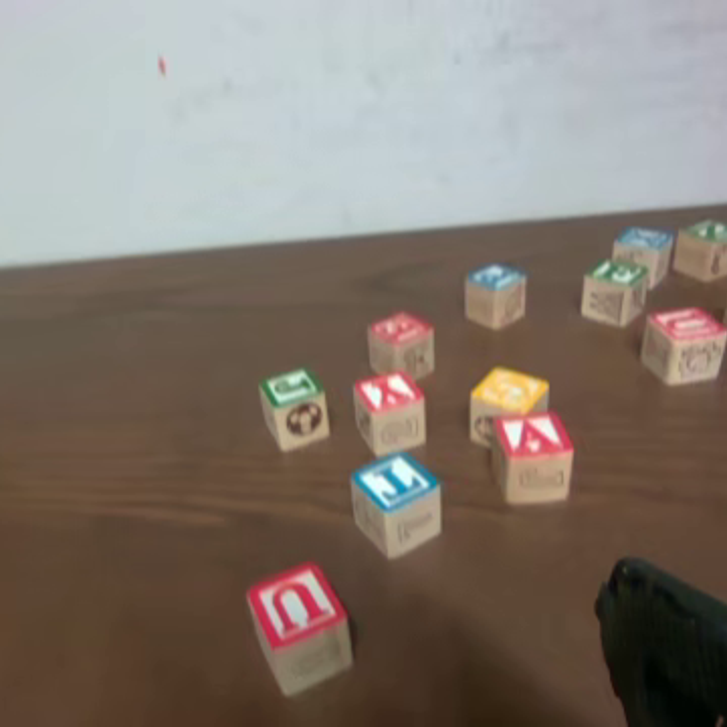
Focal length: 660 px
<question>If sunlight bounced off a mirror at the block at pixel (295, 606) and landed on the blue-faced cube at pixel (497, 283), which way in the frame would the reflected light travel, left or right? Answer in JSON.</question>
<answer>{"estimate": "right"}</answer>
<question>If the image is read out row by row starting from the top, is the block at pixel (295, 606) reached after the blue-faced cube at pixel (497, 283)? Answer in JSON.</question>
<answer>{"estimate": "yes"}</answer>
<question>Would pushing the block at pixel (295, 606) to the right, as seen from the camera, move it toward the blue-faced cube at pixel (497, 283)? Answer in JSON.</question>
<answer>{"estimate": "yes"}</answer>
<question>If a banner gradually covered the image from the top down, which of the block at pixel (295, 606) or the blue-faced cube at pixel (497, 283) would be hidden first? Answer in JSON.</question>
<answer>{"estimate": "the blue-faced cube"}</answer>
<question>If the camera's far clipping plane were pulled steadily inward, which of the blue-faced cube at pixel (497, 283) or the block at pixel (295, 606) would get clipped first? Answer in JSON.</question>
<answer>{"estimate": "the blue-faced cube"}</answer>
